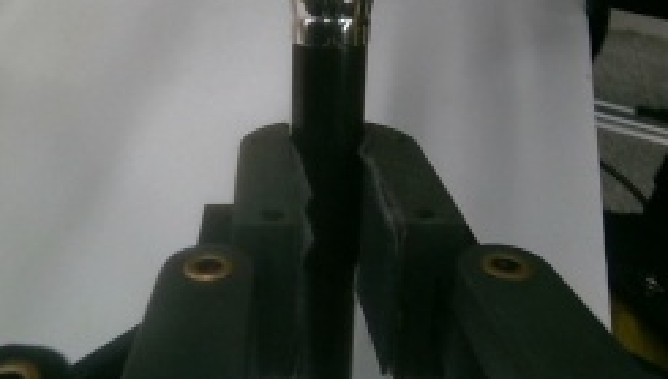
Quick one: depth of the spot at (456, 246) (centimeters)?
Roughly 7.9 cm.
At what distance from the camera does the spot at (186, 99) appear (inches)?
Looks like 9.5 in.
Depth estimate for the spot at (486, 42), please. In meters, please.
0.299 m, roughly.
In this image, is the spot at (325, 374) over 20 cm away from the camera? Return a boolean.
false
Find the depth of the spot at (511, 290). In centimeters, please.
7.0 cm or so.
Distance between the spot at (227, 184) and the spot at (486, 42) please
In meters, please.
The distance is about 0.158 m.
